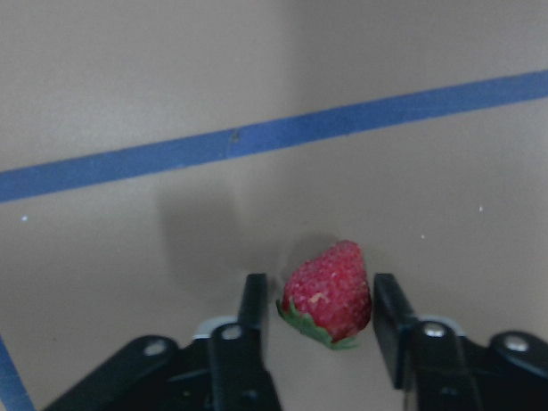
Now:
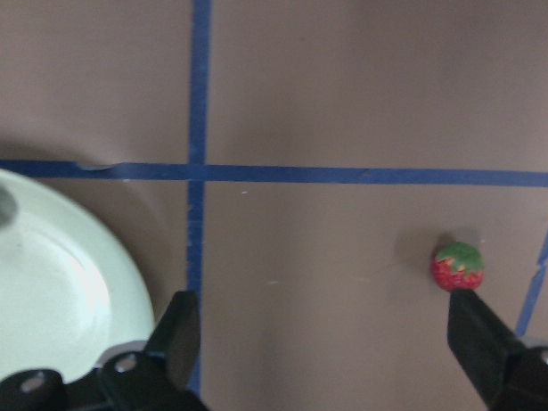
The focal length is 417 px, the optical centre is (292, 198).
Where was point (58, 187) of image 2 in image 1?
out of view
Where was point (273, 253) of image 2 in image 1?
[119, 308]
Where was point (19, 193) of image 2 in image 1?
out of view
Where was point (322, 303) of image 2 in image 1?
hidden
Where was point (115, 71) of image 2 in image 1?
out of view
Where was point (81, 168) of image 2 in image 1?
out of view
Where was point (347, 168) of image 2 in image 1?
[197, 134]
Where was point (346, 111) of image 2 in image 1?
[159, 29]
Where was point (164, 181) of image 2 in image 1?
out of view
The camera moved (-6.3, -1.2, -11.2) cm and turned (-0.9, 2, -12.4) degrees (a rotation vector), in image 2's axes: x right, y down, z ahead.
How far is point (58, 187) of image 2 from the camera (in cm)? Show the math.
In image 1: out of view, so can't triangulate
Estimated depth ≈ 22.9 cm
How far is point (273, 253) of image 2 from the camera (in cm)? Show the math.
In image 1: (119, 308)
Lens distortion: small
Corrected for the turn = (119, 308) rotated by (0.9, -2, 12.4) degrees = (83, 261)
Disparity in x = 83 - 273 = -190 px
Pixels from centre = 83 - 292 = -209 px
Depth = (focal length × move right - pixels from centre × move ahead) / disparity = (417 × (-6.3) - (-209) × (-11.2)) / (-190) = (-2627.1 - 2340.8) / (-190) = -4967.9 / (-190) = 26.1 cm
